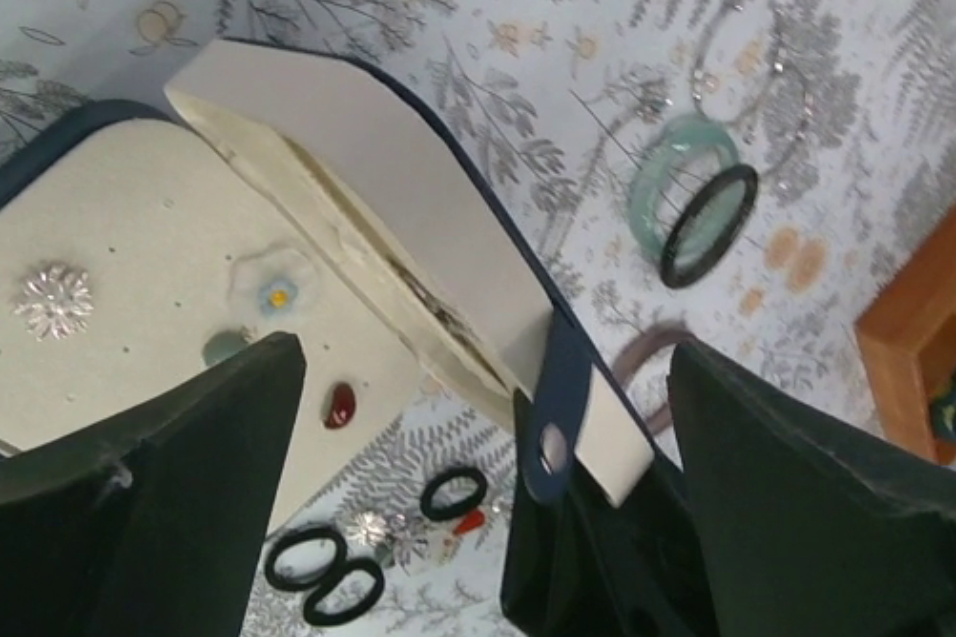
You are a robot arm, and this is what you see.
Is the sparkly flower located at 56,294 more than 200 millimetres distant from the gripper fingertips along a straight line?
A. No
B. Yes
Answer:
A.
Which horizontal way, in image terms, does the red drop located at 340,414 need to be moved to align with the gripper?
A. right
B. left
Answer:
A.
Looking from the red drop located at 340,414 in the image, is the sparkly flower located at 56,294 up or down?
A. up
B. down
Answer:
A.
